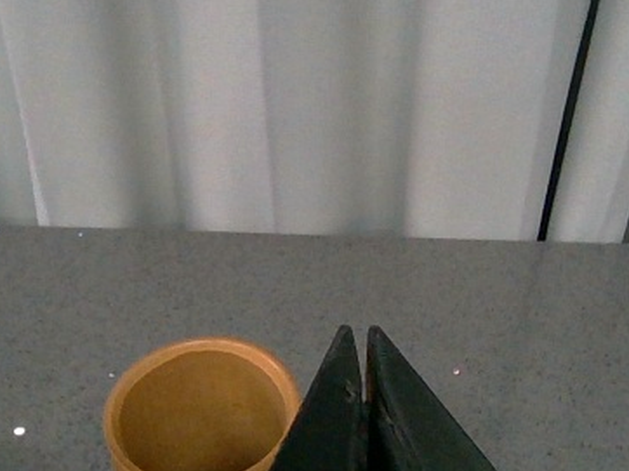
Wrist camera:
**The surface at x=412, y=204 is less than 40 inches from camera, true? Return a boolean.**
True

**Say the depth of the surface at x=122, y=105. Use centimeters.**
57

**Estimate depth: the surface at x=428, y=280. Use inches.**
23

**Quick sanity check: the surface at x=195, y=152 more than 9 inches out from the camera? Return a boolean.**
True

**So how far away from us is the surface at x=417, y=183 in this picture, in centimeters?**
61

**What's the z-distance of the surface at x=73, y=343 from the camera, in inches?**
20

